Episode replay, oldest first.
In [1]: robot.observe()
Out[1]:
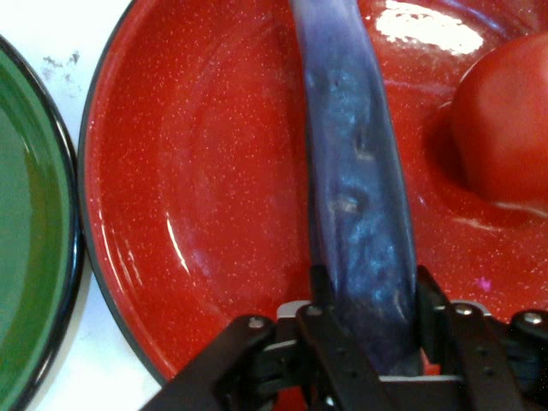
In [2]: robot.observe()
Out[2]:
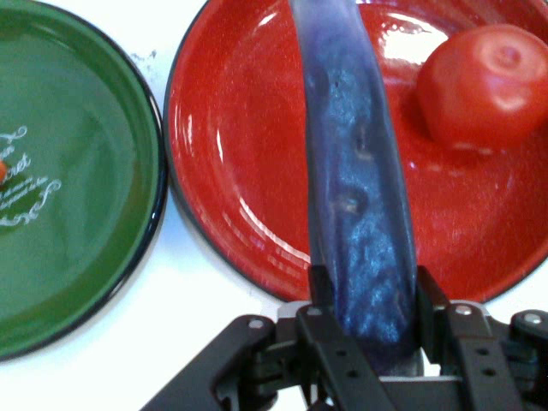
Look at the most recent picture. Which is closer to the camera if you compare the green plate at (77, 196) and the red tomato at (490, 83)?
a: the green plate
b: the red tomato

b

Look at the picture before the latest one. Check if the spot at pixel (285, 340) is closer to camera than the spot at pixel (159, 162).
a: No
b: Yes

b

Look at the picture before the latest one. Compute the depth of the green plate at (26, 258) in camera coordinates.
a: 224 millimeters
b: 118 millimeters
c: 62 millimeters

a

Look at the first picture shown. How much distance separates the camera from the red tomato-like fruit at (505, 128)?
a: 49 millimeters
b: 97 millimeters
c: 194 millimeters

c

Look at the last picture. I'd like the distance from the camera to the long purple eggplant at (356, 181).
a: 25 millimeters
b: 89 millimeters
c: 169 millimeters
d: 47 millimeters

c

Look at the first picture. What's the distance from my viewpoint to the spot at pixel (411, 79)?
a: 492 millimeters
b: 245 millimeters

b

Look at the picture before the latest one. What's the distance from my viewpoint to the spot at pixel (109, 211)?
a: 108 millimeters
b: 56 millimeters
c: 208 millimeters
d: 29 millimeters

c

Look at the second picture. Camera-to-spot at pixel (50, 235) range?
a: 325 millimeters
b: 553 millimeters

a

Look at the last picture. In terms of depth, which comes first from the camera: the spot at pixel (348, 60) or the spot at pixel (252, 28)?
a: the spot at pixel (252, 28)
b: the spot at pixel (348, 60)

b

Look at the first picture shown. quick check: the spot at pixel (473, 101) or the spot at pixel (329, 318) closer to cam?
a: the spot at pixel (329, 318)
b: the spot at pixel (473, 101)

a

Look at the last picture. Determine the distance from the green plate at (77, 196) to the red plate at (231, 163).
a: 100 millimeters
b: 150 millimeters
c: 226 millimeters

a

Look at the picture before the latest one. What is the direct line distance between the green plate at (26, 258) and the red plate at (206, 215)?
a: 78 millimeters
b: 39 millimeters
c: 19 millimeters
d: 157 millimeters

a

